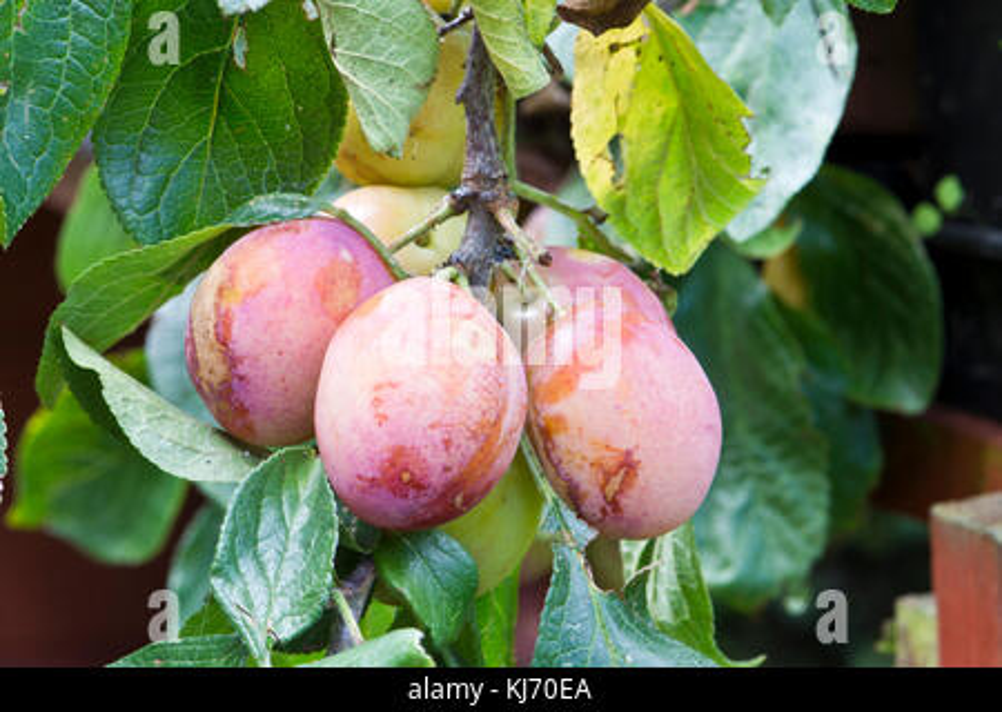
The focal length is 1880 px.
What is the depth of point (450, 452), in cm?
37.2
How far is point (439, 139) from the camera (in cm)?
45.0
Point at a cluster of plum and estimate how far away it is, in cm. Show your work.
Location: (453, 368)
Edge pixels: (217, 261), (711, 479)
Size in pixels = √((711 - 217)² + (479 - 261)²) = 540 px
True size ≈ 11.1 cm
Distance = focal length × true size / size in pixels = 1880 × 11.1 / 540 = 38.6 cm
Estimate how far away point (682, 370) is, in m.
0.39
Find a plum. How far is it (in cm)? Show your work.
Location: (419, 406)
Edge pixels: (397, 528), (441, 281)
Size in pixels = √((441 - 397)² + (528 - 281)²) = 251 px
True size ≈ 5.0 cm
Distance = focal length × true size / size in pixels = 1880 × 5.0 / 251 = 37.5 cm
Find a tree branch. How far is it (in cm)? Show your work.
Location: (482, 172)
Edge pixels: (475, 27), (484, 285)
Size in pixels = √((484 - 475)² + (285 - 27)²) = 258 px
True size ≈ 5.7 cm
Distance = focal length × true size / size in pixels = 1880 × 5.7 / 258 = 41.5 cm
